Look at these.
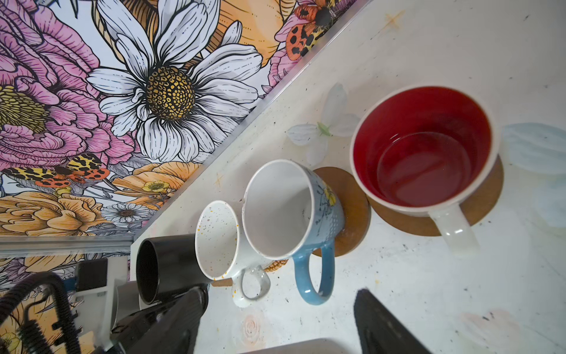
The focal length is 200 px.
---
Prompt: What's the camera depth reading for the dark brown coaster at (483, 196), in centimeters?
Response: Roughly 16.8 cm

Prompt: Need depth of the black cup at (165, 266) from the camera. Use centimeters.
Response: Roughly 26.6 cm

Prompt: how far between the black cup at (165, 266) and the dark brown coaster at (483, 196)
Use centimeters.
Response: Roughly 35.2 cm

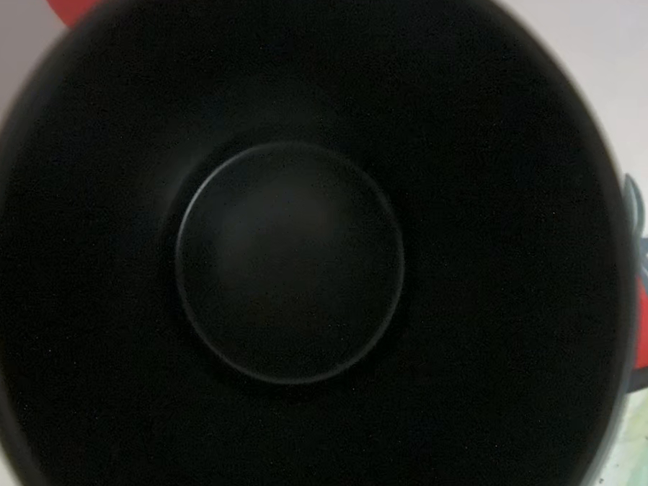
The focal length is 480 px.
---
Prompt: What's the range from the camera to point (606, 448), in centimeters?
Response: Roughly 6.3 cm

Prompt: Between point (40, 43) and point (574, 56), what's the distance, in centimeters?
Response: Roughly 16.3 cm

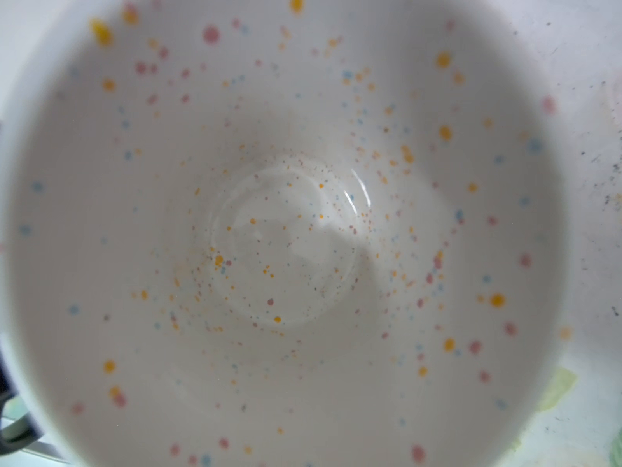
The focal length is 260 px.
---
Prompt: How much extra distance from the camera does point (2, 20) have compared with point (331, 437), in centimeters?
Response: Roughly 8.0 cm

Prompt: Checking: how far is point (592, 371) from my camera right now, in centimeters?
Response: Roughly 20.9 cm

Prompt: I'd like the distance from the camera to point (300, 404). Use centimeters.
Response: Roughly 7.8 cm

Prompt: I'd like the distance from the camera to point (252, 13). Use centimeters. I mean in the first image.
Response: Roughly 28.4 cm

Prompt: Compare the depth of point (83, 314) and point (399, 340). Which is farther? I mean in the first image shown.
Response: Point (83, 314)

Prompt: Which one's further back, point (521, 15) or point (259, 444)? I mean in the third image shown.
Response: Point (521, 15)

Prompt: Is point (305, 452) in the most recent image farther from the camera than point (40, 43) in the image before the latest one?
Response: No

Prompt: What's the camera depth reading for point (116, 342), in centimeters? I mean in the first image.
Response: Roughly 20.2 cm

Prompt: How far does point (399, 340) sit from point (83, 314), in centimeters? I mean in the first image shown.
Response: Roughly 29.7 cm

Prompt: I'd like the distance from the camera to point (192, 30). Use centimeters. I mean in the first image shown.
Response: Roughly 27.8 cm

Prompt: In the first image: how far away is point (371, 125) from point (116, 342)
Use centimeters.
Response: Roughly 31.4 cm

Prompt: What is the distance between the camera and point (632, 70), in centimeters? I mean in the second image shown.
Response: Roughly 16.2 cm

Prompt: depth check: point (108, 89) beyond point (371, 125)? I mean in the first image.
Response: Yes

